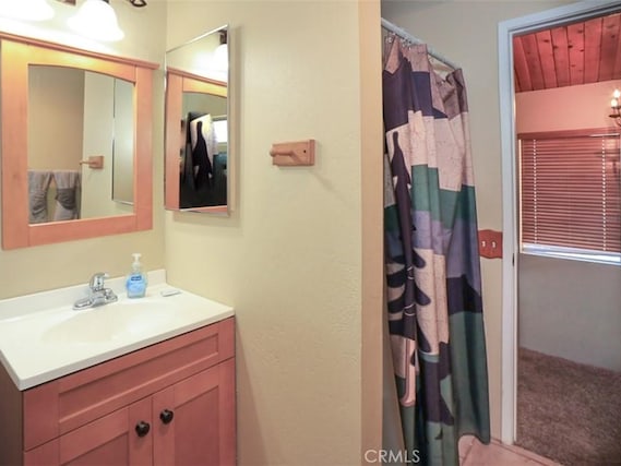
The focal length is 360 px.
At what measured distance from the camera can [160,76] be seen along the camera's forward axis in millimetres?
1688

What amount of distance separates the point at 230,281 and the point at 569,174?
10.6 feet

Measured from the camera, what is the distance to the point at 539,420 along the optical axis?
2.18 m

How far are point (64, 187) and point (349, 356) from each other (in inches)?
50.5

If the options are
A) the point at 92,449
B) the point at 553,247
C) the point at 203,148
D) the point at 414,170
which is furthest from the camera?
the point at 553,247

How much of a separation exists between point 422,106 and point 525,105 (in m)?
2.73

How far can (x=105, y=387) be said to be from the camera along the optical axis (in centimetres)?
105

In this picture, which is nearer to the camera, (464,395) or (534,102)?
(464,395)

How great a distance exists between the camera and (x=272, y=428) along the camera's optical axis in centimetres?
131

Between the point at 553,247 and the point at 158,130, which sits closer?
the point at 158,130

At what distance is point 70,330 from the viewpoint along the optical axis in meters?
1.31

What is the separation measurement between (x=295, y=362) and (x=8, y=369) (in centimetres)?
83

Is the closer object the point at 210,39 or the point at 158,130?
the point at 210,39

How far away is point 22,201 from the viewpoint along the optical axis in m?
1.31

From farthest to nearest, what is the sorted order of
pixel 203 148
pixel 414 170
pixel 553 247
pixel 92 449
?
pixel 553 247 → pixel 203 148 → pixel 414 170 → pixel 92 449

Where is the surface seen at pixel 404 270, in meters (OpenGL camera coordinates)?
(0.32, -0.13, -1.28)

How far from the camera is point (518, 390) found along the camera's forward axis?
256cm

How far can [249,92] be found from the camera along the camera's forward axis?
1330 millimetres

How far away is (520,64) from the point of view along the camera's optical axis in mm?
2937

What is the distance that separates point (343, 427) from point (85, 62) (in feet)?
5.47

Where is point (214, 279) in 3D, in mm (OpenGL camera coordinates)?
(-405, -197, -1518)

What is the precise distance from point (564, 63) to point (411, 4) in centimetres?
159

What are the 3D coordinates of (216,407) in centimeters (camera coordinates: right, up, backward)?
(-35, -65, -134)
